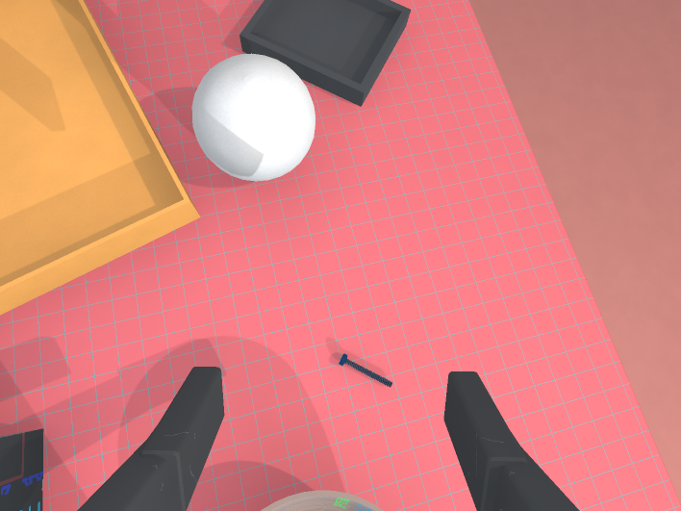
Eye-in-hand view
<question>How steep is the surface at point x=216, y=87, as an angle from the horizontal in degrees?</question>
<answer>27</answer>
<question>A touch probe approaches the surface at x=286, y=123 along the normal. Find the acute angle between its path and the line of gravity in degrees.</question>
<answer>49</answer>
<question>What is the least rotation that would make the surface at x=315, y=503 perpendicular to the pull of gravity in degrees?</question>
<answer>59</answer>
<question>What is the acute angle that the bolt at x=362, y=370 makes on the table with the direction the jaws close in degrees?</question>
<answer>26</answer>
